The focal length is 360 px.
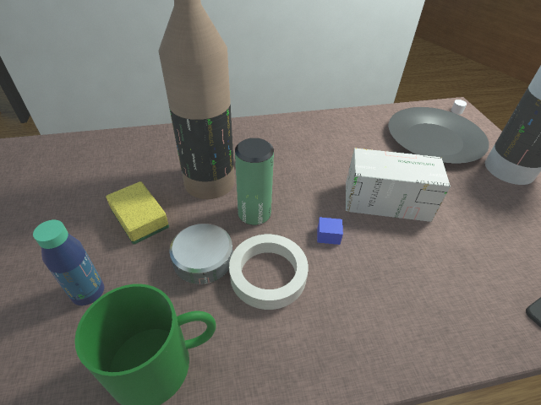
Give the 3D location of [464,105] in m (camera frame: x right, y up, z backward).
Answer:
(0.432, 0.217, -0.802)

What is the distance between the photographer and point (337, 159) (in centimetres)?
68.7

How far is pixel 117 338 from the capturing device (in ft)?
1.353

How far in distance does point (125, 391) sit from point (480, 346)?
16.00 inches

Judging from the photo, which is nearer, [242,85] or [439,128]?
[439,128]

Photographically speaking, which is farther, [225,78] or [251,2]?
[251,2]

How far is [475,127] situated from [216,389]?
0.698 m

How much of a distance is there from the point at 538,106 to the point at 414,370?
1.483ft

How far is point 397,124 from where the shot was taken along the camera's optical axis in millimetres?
755

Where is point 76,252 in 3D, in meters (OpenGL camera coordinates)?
(-0.220, -0.057, -0.410)

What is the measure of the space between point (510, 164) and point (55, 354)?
2.456 ft

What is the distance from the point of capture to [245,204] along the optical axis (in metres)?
0.533

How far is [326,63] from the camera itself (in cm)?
105.3

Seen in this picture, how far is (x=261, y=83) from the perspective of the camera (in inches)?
41.55

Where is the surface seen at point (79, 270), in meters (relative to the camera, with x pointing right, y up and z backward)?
(-0.223, -0.079, -0.421)

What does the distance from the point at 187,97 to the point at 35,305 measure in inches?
13.00

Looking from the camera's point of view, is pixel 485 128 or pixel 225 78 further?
pixel 485 128

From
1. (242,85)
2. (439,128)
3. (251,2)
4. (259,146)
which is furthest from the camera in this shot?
(242,85)

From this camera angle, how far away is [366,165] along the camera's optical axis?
55.2 cm

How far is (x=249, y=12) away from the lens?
90.9cm

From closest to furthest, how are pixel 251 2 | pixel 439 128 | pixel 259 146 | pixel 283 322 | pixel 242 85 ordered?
1. pixel 283 322
2. pixel 259 146
3. pixel 439 128
4. pixel 251 2
5. pixel 242 85

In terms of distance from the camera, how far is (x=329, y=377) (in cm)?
41.1

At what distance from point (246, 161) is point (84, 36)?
67.2 centimetres
